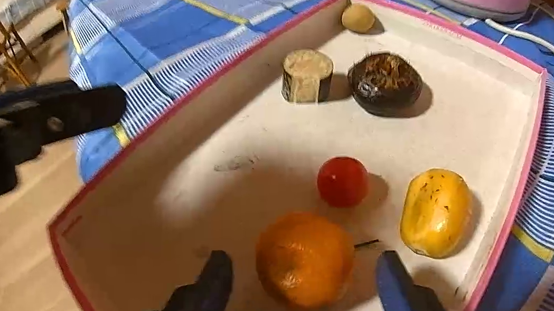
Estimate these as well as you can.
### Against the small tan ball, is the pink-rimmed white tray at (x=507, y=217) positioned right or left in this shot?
right

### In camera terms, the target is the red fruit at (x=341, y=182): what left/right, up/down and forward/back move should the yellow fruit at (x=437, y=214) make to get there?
left by 1.7 inches, up by 0.6 inches and forward by 0.7 inches

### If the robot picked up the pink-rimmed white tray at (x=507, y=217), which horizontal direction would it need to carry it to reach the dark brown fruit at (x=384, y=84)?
left

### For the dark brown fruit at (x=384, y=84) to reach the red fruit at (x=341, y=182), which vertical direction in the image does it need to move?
down

